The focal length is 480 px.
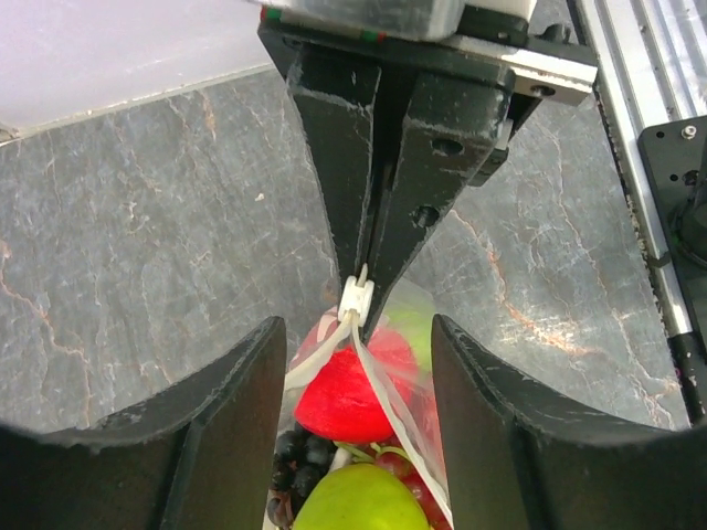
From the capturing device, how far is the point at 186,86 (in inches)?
21.38

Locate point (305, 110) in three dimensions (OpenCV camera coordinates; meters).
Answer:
(-0.012, -0.037, 0.115)

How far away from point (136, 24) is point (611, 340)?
547 millimetres

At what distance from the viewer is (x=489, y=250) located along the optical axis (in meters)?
0.411

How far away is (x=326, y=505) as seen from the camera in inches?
9.22

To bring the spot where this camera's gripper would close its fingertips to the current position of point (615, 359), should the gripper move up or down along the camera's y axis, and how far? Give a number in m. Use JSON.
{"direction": "down", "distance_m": 0.055}

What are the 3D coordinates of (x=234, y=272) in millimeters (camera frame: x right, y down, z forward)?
(-115, 7, 466)

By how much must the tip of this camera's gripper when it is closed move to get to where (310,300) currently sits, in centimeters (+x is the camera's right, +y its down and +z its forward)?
(-4.0, 1.4, 29.0)

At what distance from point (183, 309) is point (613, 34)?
48.3cm

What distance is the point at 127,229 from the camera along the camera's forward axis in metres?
0.511

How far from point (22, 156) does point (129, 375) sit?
318 mm

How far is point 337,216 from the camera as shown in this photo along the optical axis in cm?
15.2

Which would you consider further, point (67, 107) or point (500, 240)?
point (67, 107)

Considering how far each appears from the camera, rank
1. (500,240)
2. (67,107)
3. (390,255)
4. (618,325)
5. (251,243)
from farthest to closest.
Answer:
(67,107), (251,243), (500,240), (618,325), (390,255)

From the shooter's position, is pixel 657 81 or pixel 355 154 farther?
pixel 657 81

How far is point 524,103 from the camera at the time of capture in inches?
5.69

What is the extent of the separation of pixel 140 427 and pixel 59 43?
58.9 cm

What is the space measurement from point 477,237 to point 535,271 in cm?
5.6

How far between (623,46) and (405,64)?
0.429 metres

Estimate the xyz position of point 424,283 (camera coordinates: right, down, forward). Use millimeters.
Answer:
(62, 16, 418)

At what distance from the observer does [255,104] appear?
0.512 meters

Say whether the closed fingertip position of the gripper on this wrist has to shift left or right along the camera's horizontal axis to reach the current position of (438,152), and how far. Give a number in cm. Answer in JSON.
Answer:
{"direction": "right", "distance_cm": 1.9}

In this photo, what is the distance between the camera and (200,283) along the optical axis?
47.3 centimetres

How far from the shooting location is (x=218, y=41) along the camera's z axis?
53.3 cm

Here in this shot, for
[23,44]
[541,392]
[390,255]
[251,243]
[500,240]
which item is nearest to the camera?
[541,392]

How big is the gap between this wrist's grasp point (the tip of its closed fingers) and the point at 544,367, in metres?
0.280

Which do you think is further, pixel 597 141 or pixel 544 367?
pixel 597 141
